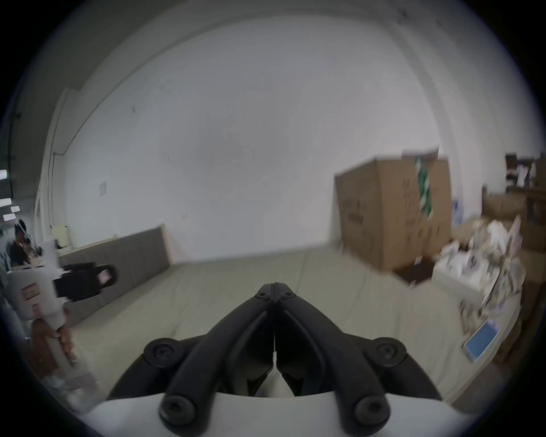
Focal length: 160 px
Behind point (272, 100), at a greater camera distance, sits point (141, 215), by 19 centimetres.
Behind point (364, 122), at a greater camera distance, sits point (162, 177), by 17 centimetres.
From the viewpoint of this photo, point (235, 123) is 114 centimetres away.
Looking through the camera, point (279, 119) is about 112 centimetres away.
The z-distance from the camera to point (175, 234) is 128 centimetres.
